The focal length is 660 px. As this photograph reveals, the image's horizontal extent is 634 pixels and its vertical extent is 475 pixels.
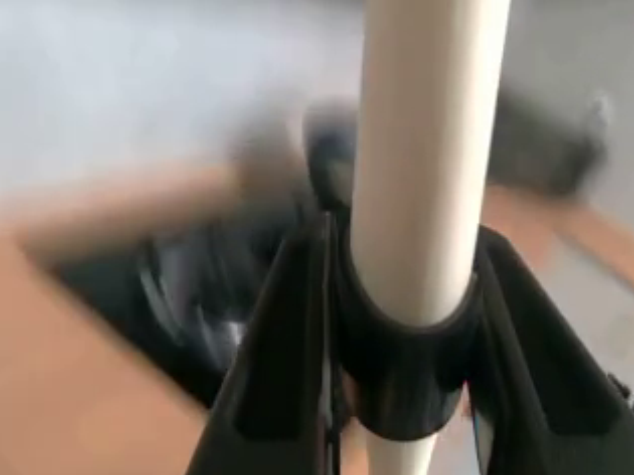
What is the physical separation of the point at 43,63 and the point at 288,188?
635 millimetres

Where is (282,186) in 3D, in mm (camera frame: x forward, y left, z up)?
(1283, 64, 99)

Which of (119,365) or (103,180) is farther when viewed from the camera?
(103,180)

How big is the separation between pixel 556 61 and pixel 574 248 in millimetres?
591

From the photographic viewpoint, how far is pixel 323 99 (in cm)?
143.0

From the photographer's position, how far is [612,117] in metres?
1.966

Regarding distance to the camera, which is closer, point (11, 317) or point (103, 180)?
point (11, 317)

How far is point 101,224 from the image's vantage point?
0.899 meters

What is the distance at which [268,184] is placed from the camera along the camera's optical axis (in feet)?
4.178

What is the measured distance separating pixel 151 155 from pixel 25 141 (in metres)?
0.251

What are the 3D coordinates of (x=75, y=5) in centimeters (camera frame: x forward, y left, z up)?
(68.0, 24.0, 23.2)

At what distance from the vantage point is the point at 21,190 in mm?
771

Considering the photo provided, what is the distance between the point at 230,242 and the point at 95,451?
0.456m

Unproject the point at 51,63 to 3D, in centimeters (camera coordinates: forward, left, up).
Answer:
(69.8, 27.2, 17.8)

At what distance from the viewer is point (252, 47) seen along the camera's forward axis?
3.442 feet

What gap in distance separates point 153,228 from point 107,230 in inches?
2.86

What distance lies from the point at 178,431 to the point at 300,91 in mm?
814

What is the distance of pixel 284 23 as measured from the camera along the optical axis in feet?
3.580

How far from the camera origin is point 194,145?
1.066 metres

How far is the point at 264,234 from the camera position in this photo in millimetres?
1074
